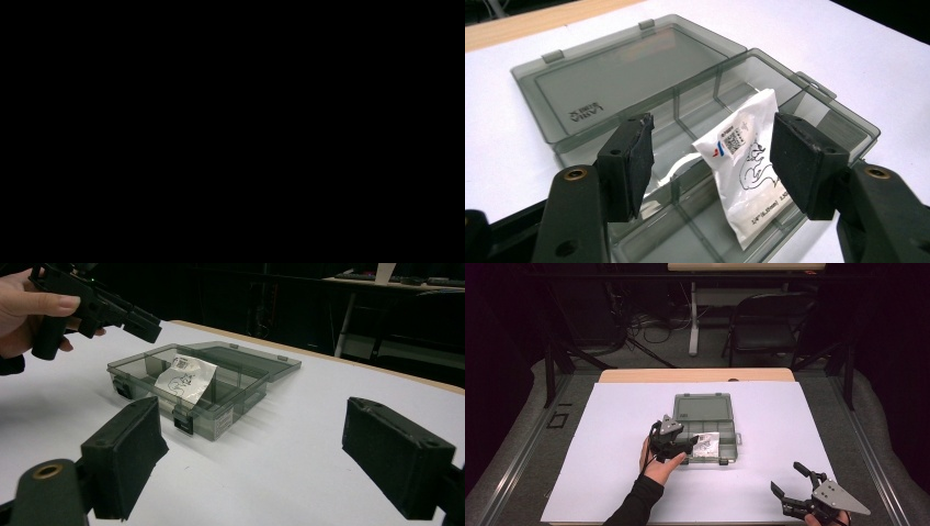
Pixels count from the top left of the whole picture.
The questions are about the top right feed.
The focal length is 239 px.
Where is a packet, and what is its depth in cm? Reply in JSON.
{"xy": [745, 164], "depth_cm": 16.1}
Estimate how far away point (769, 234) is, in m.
0.17
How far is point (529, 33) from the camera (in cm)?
28.8
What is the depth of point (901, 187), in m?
0.06
